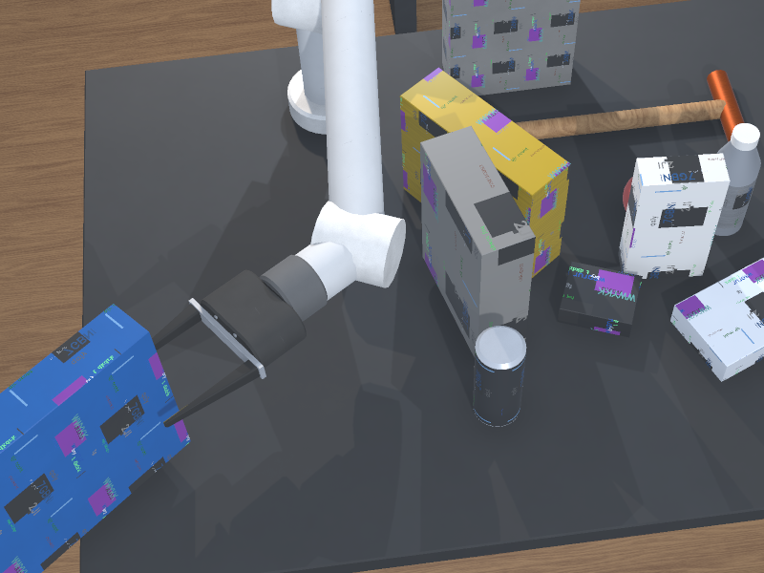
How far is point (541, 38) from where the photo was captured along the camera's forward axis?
1.64 meters

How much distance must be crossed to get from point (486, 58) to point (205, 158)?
0.38 m

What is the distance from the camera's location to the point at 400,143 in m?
1.67

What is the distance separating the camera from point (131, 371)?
1.27 m

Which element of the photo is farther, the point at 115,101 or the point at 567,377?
the point at 115,101

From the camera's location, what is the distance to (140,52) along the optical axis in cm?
298.0

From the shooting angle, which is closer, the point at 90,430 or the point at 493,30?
the point at 90,430

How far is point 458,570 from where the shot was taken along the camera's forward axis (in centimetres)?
225.2

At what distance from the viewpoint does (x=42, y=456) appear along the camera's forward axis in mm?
1234

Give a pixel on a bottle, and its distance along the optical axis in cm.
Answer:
[740,177], 147.7 cm

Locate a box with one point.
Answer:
(672, 215)

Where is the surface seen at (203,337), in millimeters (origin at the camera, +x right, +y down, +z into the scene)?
(-209, 60, 1519)

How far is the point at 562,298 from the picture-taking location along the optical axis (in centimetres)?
149.4

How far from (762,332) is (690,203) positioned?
17.0cm

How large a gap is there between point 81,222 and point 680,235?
1.57 meters

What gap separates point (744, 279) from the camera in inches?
58.74

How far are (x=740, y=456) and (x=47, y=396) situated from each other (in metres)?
0.73

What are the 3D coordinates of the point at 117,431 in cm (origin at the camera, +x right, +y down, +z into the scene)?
(-26.6, 14.6, 130.5)

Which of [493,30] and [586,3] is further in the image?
[586,3]
